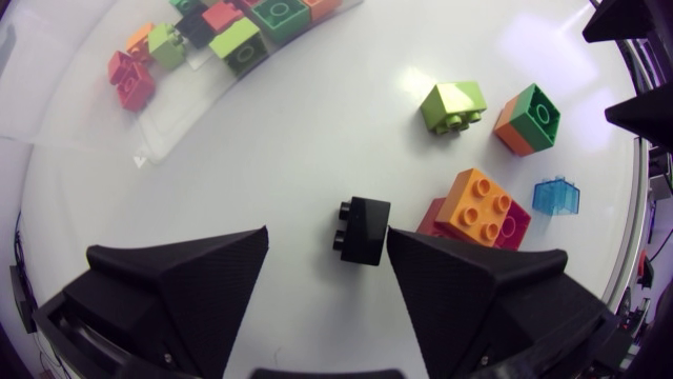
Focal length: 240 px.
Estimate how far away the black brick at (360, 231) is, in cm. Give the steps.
Actual size ≈ 3.0 cm
Opposite edges: (355, 262), (366, 198)
Apparent size = √((366 - 355)² + (262 - 198)²) = 65 px
Depth = focal length × actual size / apparent size = 240 × 3.0 / 65 = 11.1 cm
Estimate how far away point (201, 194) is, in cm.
14.8
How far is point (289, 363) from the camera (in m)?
0.126
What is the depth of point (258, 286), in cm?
13.7
